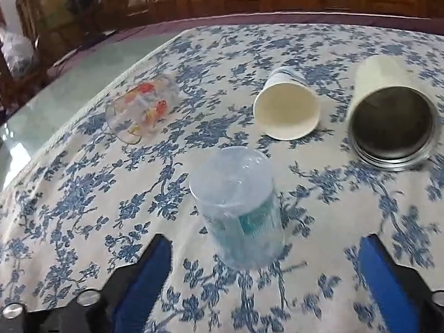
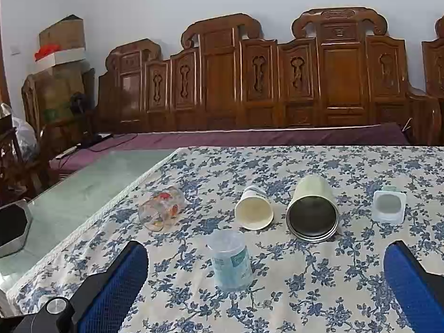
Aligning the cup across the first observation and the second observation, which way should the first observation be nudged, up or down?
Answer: Down.
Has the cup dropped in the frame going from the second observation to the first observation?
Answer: No.
